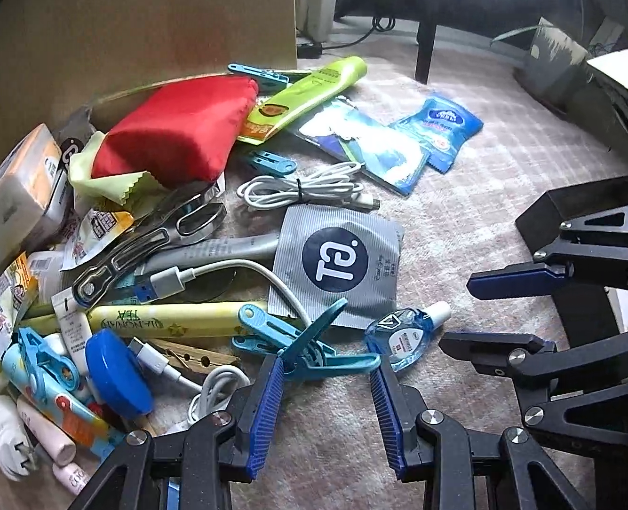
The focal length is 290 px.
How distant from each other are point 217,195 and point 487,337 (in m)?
0.16

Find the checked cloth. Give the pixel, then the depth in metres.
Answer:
(497, 193), 0.196 metres

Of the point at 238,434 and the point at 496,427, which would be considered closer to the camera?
the point at 238,434

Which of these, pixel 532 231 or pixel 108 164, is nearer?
pixel 108 164

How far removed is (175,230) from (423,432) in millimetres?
145

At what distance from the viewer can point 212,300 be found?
14.4cm

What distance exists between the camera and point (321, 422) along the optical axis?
12.4 cm

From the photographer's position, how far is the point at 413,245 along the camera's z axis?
0.556 ft

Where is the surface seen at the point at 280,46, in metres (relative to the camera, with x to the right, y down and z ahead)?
(-0.031, -0.179, 0.199)

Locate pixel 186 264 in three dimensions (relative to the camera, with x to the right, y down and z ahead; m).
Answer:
(-0.065, 0.004, 0.138)

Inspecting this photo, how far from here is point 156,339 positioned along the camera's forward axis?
0.419 ft

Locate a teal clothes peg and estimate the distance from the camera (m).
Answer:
[305,344], 0.110 m

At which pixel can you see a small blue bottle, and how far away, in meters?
[403,334], 0.136 meters

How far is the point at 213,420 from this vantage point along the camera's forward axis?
72mm

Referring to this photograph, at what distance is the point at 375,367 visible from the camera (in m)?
0.10

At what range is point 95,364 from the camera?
90 millimetres

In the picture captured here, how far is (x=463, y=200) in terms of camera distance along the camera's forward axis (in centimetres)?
18.9

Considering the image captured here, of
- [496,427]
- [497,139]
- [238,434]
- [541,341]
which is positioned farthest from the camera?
[497,139]

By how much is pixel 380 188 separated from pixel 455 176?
67 mm

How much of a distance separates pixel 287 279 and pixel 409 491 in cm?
13.1
